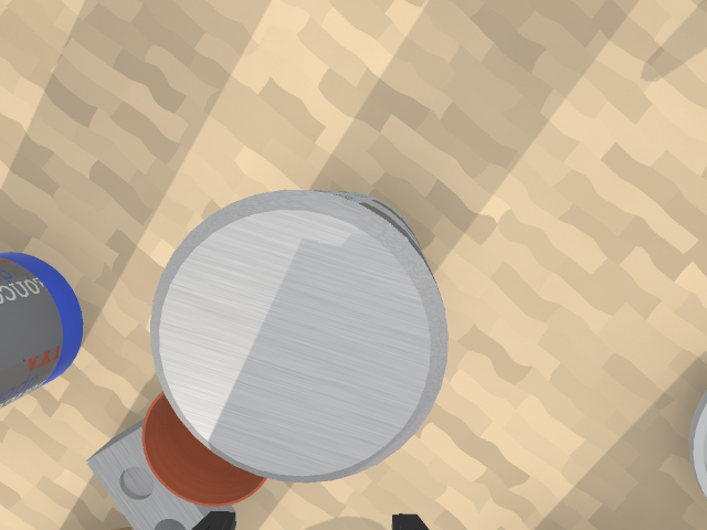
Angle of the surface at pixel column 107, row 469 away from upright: 90 deg
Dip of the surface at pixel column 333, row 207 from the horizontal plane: 45 deg
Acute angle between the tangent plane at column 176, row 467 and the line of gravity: 0 deg
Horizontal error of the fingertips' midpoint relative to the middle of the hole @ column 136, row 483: 10.1 cm
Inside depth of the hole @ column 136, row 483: 0.3 cm
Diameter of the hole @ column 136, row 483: 1.6 cm
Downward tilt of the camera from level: 81 deg
